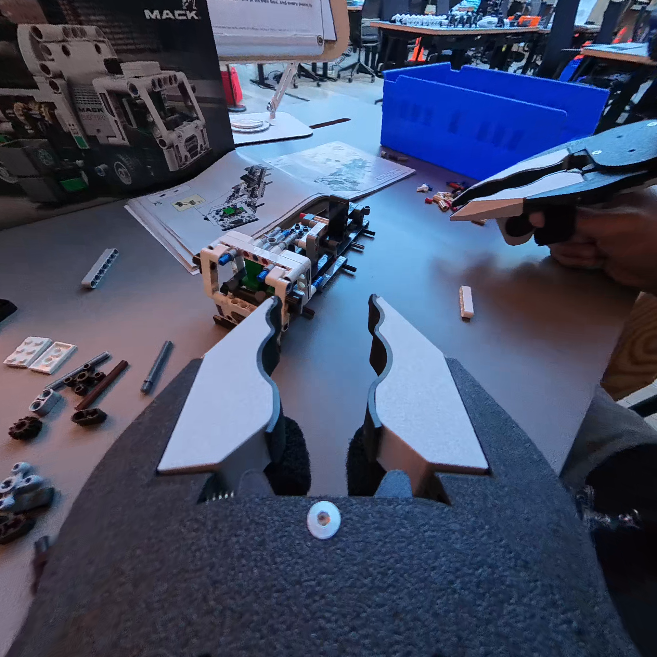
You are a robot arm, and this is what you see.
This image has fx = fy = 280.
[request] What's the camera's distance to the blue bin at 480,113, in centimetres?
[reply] 38.4 cm
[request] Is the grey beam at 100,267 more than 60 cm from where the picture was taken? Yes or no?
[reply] no
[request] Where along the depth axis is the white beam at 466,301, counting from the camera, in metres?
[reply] 0.248 m
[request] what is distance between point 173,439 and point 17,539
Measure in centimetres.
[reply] 15.6 cm
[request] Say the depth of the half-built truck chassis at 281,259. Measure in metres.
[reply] 0.186 m
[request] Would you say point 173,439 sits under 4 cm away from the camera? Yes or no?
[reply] no
